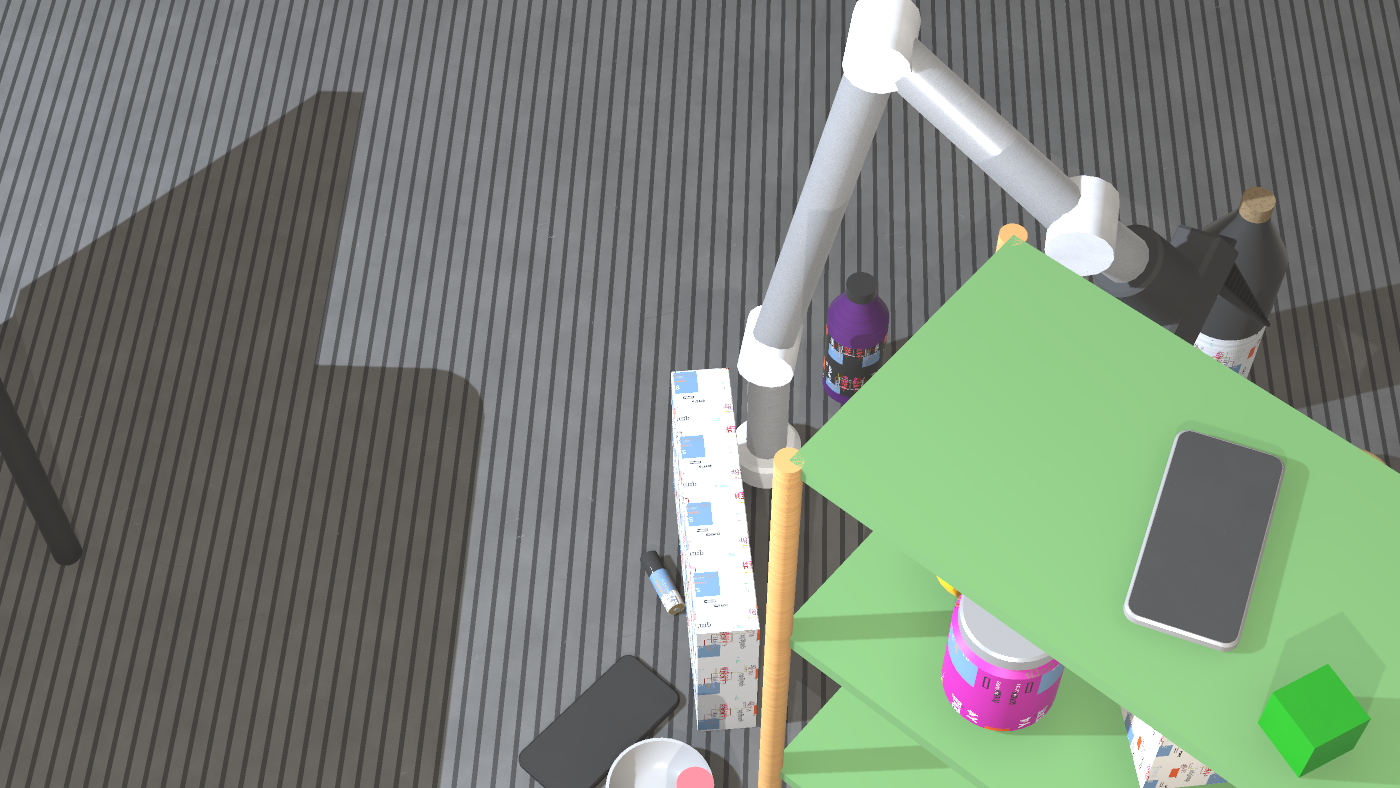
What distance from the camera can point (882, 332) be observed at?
2.056 m

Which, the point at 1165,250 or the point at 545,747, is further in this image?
the point at 545,747

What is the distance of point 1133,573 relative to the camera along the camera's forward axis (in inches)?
49.05

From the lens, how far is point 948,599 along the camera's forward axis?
149.3 cm

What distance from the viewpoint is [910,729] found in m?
1.436

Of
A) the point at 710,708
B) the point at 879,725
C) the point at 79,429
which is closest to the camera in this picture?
the point at 879,725

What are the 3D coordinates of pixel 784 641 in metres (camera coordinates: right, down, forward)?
(0.060, 0.175, 1.474)

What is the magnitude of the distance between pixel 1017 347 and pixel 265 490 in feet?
3.224

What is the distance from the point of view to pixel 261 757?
191.8 centimetres

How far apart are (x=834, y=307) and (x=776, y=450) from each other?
0.498 ft

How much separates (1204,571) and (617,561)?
2.894ft

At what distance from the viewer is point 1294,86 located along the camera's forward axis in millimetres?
2394

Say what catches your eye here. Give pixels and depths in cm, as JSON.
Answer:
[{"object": "battery", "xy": [662, 582], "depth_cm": 200.2}, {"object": "phone", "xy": [1205, 540], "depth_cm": 125.5}]

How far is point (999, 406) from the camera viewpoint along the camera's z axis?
132.1 centimetres

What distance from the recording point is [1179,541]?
1.254m

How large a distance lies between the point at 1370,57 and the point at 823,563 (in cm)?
94.1

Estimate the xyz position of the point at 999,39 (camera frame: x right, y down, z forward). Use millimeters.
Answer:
(349, -413, 2438)

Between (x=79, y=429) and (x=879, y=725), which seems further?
(x=79, y=429)
